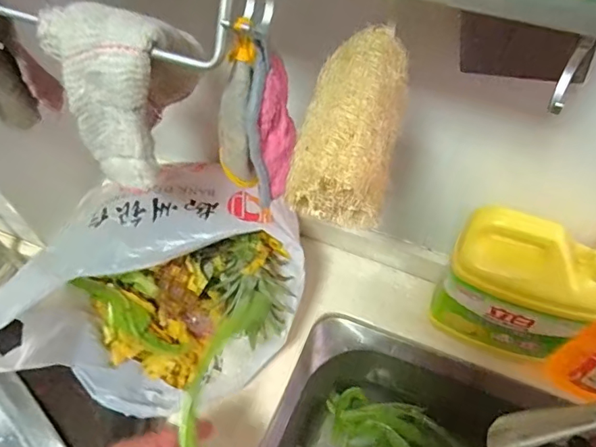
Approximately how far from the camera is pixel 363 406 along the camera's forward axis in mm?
723

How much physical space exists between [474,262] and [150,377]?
14.22 inches

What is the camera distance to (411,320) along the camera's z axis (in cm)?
63.3

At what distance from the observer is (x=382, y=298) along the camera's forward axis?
25.42 inches

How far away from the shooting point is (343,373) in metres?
0.743

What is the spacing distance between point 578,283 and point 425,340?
0.742 ft

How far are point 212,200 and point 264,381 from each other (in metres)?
0.226

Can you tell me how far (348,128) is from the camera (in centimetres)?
24.3

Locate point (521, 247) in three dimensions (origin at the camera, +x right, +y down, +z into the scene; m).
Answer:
(0.198, 0.021, 0.435)

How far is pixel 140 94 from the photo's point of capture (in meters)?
0.326

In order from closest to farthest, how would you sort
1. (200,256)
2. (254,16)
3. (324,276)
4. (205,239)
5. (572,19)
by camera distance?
(572,19) < (254,16) < (205,239) < (200,256) < (324,276)

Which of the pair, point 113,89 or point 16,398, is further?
point 16,398

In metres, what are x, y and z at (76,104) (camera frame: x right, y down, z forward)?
(-0.157, -0.084, 0.345)

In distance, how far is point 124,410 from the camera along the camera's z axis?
0.500 m

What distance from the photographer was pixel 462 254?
0.467 metres

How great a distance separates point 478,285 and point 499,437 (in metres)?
0.170

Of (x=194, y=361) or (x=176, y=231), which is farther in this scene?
(x=194, y=361)

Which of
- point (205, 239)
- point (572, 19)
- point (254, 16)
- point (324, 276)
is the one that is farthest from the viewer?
point (324, 276)

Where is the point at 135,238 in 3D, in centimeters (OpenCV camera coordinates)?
(-16.3, 1.5, 49.1)

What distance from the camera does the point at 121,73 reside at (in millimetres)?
313

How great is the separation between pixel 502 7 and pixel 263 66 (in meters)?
0.144

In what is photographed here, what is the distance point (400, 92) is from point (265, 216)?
26.4 cm

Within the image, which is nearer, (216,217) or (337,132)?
(337,132)
